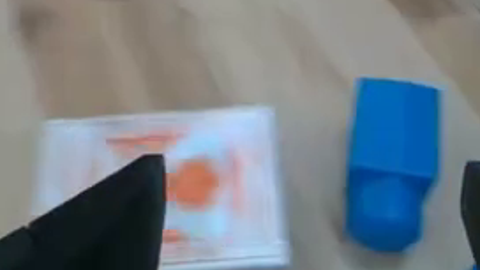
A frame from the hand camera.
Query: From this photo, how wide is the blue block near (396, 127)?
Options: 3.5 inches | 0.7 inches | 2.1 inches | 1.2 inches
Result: 1.2 inches
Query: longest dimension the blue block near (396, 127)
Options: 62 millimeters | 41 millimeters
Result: 62 millimeters
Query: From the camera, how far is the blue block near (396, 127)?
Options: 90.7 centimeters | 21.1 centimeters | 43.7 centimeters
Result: 21.1 centimeters
